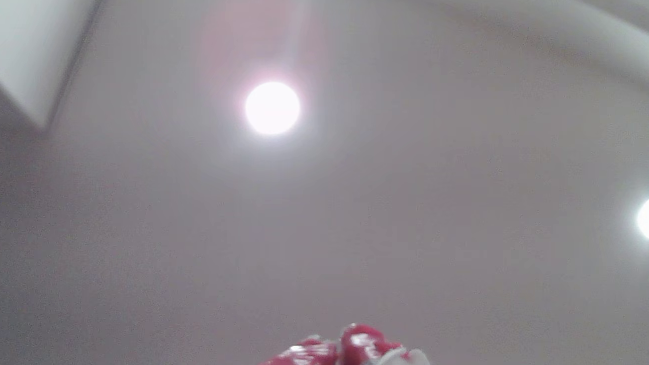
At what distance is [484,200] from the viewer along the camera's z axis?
4.226 feet

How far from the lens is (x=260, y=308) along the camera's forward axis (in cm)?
119.7

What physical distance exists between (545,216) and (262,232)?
2.047 ft

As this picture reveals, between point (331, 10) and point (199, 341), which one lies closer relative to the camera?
point (199, 341)

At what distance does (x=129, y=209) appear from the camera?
1.217 meters

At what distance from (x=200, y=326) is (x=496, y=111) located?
799 millimetres

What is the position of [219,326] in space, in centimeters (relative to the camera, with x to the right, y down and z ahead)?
(-20.6, 28.6, 118.1)

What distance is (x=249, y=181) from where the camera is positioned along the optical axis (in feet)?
4.110

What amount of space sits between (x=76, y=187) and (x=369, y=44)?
2.348ft

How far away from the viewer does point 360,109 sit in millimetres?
1310

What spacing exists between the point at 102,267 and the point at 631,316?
1204 millimetres

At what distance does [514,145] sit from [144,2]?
90.5 centimetres

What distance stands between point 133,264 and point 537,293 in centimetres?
85.7

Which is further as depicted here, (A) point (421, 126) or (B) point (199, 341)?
(A) point (421, 126)

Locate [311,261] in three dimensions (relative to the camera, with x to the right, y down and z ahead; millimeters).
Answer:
(-26, 159, 1226)

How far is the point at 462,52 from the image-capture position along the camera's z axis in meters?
1.370

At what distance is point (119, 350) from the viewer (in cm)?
115.3

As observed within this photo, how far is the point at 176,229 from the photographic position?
3.994 feet

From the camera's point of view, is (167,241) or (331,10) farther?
(331,10)

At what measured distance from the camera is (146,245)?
1.205 meters

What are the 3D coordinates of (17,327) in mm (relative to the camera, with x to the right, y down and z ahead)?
(-652, 304, 1141)
